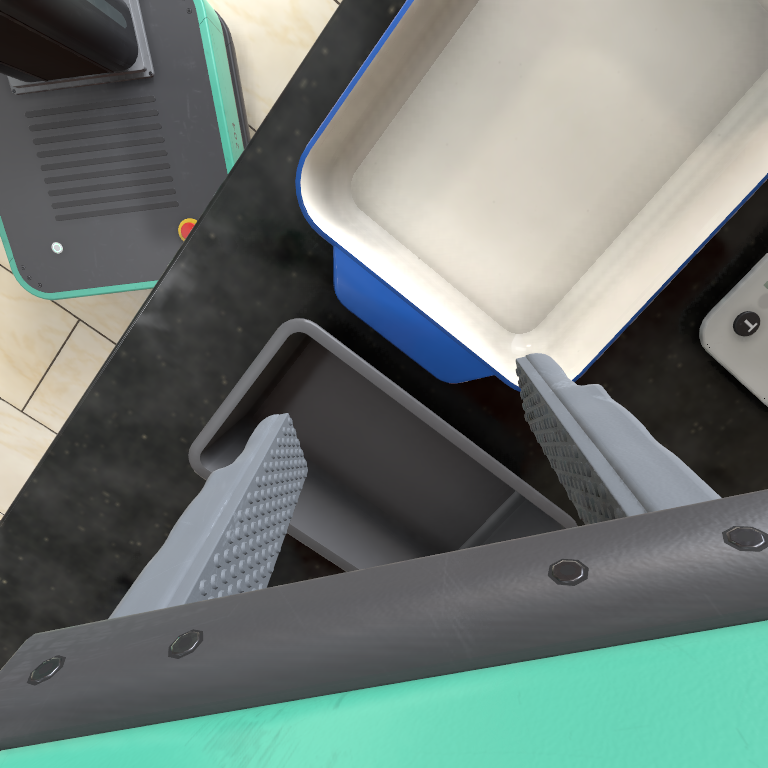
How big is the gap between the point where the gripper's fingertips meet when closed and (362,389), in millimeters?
219

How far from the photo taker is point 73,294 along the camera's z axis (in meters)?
1.032

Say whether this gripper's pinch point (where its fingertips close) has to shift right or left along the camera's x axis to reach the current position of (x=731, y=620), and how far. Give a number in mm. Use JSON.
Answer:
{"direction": "right", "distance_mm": 27}

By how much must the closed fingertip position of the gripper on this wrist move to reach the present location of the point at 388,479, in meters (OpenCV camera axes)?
(-0.005, 0.066, 0.241)

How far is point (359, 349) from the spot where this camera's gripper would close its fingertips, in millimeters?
215

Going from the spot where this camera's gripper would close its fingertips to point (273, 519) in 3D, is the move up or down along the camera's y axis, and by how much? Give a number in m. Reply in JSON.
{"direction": "down", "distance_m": 0.026}

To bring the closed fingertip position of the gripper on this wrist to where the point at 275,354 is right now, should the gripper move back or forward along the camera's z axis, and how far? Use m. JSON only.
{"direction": "forward", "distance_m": 0.139}

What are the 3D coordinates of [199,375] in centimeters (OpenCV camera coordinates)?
(-14.0, -0.6, 40.0)

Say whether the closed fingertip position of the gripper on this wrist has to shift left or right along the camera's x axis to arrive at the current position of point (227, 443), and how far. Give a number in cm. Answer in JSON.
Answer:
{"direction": "left", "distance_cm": 12.0}

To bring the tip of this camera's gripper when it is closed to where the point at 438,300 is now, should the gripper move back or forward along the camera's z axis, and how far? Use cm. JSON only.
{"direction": "forward", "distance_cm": 18.2}

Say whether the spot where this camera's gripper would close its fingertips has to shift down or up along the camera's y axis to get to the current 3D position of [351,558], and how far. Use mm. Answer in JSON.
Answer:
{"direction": "down", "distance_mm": 112}

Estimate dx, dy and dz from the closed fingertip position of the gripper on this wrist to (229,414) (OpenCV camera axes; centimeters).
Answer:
(-10.6, 0.8, 15.0)

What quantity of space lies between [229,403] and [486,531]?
0.237 metres

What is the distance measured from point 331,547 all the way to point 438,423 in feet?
0.388

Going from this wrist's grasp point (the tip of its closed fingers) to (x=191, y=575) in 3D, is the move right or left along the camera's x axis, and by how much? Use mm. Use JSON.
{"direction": "left", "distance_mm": 47}

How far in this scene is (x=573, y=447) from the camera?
115 millimetres

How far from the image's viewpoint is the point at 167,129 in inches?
37.14

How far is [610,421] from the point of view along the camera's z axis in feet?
0.387

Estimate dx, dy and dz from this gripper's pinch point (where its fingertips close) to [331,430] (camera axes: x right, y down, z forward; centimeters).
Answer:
(-4.9, 2.5, 22.7)

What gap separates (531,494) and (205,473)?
21.7 cm
